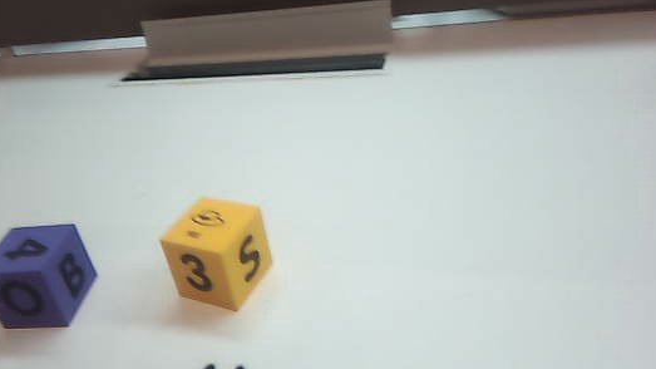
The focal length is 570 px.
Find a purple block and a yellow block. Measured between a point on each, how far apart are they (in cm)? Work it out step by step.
Purple block: pixel (37, 276), depth: about 36.8 cm
Yellow block: pixel (217, 254), depth: about 35.2 cm
Gap in the image plane: about 11.9 cm
Depth gap = 36.8 - 35.2 = 1.6 cm
Straight-line distance = sqrt(gap in the image plane^2 + depth gap^2) = sqrt(11.9^2 + 1.6^2) = 12.0 cm
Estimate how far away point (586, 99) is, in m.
0.531
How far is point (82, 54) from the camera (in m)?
0.953
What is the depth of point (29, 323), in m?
0.395
